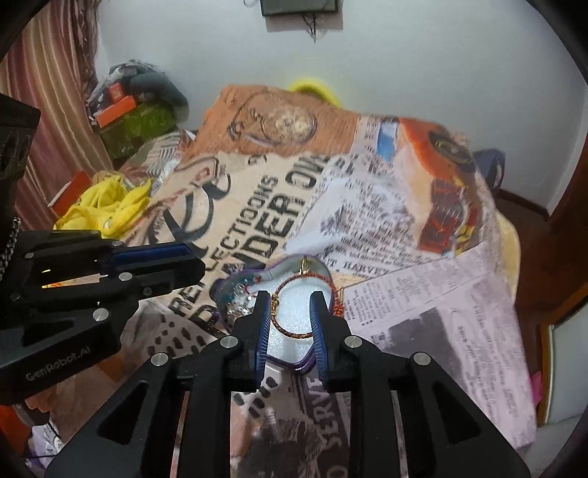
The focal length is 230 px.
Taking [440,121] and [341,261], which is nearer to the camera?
[341,261]

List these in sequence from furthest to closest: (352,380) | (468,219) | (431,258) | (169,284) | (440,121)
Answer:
1. (440,121)
2. (468,219)
3. (431,258)
4. (169,284)
5. (352,380)

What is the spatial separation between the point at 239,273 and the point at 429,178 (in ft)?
1.358

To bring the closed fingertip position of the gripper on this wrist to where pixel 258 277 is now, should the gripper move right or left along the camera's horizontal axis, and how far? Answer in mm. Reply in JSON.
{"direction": "left", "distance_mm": 26}

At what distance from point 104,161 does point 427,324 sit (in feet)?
6.540

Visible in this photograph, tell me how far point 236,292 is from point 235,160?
1.042ft

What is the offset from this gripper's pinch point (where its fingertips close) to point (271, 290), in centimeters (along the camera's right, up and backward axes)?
(-1.4, -0.5, -6.8)

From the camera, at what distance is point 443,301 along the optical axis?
177mm

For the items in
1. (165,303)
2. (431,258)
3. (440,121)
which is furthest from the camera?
(440,121)

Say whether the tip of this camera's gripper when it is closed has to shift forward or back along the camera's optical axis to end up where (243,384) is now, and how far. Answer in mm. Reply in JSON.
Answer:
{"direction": "back", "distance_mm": 67}

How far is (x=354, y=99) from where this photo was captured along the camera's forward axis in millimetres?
1059

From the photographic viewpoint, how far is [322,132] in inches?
18.39

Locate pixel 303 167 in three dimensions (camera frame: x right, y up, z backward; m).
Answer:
(0.024, 0.107, -0.307)

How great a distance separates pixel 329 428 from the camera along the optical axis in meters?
0.121

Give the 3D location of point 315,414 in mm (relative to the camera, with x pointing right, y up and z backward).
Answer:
(21, -127, -132)

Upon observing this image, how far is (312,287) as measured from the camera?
7.60 inches

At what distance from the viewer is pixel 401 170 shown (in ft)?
1.326

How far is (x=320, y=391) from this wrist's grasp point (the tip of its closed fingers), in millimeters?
83

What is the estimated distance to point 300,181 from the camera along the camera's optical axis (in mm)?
293

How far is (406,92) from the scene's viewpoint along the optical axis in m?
0.911

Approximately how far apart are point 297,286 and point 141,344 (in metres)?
0.156

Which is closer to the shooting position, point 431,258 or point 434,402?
point 434,402

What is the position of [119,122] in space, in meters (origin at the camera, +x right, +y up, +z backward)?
(-1.081, 0.777, -1.009)

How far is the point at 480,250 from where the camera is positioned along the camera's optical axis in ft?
0.740

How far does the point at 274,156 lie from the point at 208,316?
1.022 feet

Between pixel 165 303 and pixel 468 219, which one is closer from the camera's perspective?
pixel 165 303

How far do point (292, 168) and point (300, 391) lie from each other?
0.882 feet
